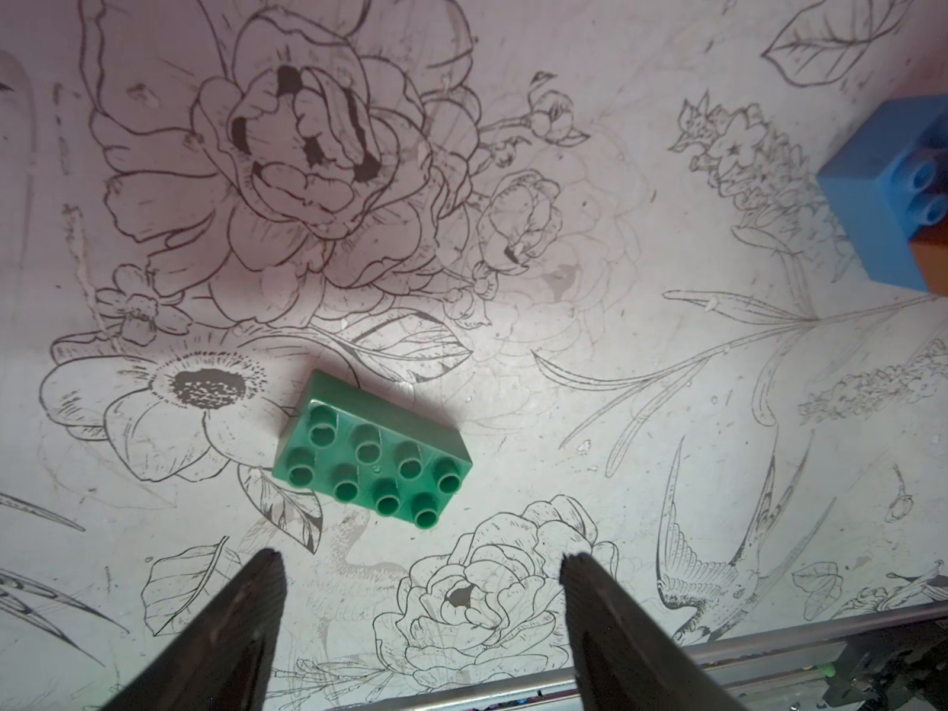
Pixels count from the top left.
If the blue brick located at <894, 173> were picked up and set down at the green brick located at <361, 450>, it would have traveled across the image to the left.
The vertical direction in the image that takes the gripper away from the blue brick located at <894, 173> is down.
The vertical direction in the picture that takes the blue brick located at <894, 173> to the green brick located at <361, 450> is down.
